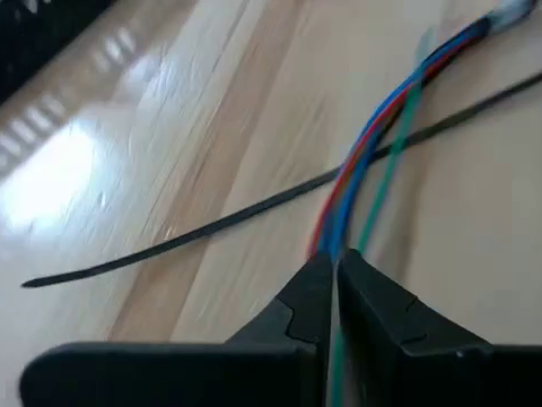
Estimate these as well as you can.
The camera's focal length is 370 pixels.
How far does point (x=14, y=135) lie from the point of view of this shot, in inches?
Roughly 10.1 inches.

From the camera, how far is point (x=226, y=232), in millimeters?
Roughly 168 millimeters.

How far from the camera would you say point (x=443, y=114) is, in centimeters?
Roughly 16.3 centimeters.

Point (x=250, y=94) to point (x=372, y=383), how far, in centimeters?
Roughly 17.1 centimeters.

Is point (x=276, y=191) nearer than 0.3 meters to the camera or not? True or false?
True.

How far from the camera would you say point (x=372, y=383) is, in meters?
Roughly 0.070 meters.

